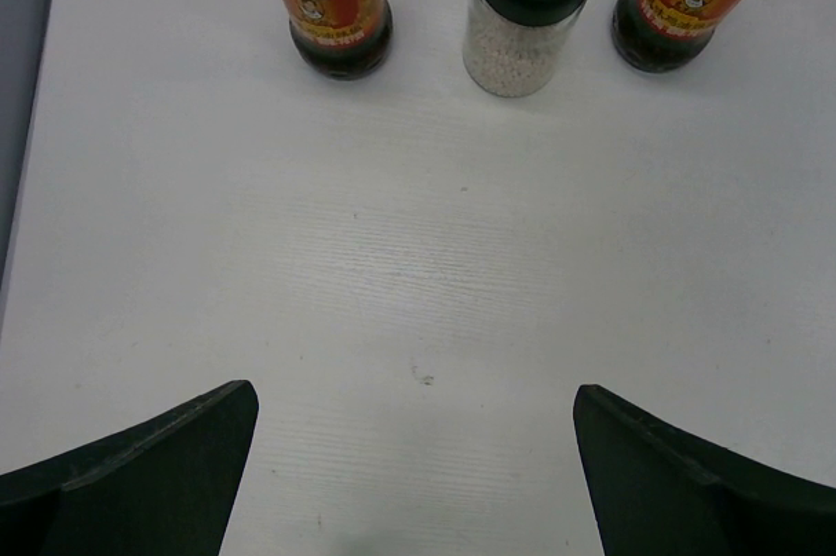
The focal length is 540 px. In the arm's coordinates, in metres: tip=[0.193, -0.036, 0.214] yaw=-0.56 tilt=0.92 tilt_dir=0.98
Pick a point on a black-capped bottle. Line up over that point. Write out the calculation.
Black-capped bottle: at (340, 30)
Where the gripper would land: (417, 368)
Error right in the picture ~ -0.044 m
Error up in the picture ~ 0.192 m
Picture right, in the arm's axes = (cos(yaw), sin(yaw)) = (cos(-0.56), sin(-0.56)) = (0.847, -0.531)
Picture up, in the arm's axes = (-sin(yaw), cos(yaw)) = (0.531, 0.847)
Move = error right * picture right + error up * picture up = -0.044 * (0.847, -0.531) + 0.192 * (0.531, 0.847) = (0.065, 0.186) m
New position = tip + move = (0.193, -0.036) + (0.065, 0.186) = (0.258, 0.150) m
Length of the move = sqrt(0.065**2 + 0.186**2) = 0.197 m
Lined up before moving (within 0.02 m)? 0.197 >= 0.02, so no
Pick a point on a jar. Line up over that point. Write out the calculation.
Jar: at (518, 30)
Where the gripper would land: (417, 368)
Error right in the picture ~ 0.053 m
Error up in the picture ~ 0.181 m
Picture right, in the arm's axes = (cos(yaw), sin(yaw)) = (cos(-0.56), sin(-0.56)) = (0.847, -0.531)
Picture up, in the arm's axes = (-sin(yaw), cos(yaw)) = (0.531, 0.847)
Move = error right * picture right + error up * picture up = 0.053 * (0.847, -0.531) + 0.181 * (0.531, 0.847) = (0.141, 0.125) m
New position = tip + move = (0.193, -0.036) + (0.141, 0.125) = (0.334, 0.089) m
Length of the move = sqrt(0.141**2 + 0.125**2) = 0.188 m
Lined up before moving (within 0.02 m)? 0.188 >= 0.02, so no
